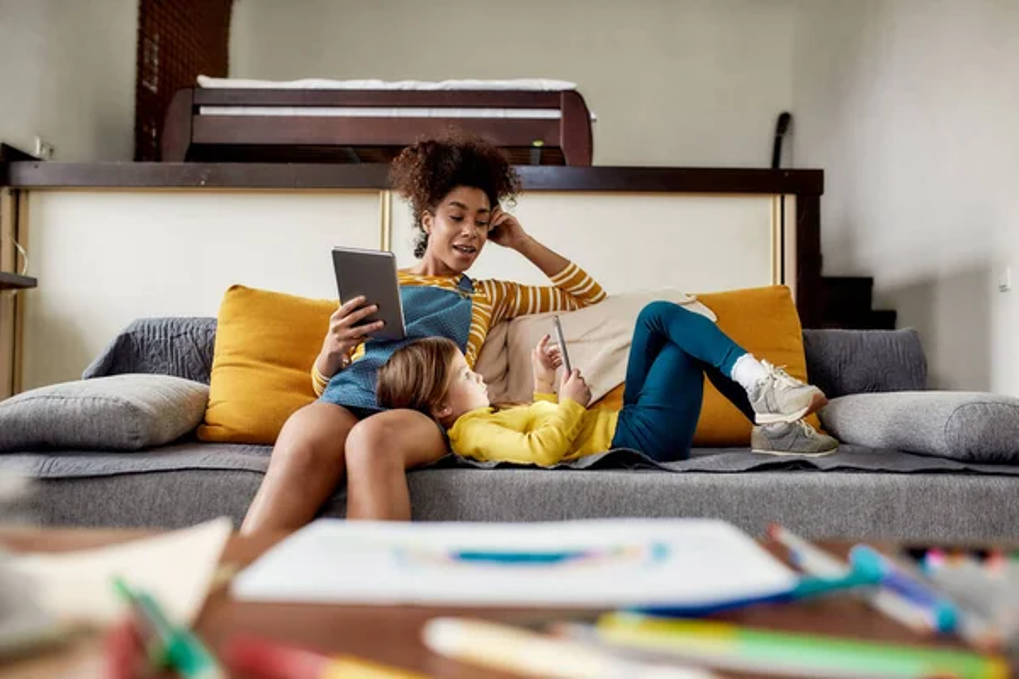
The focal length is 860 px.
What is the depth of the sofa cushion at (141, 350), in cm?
212.3
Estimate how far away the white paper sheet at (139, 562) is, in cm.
49.7
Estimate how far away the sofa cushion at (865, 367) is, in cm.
212.3
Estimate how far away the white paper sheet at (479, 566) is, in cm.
48.9
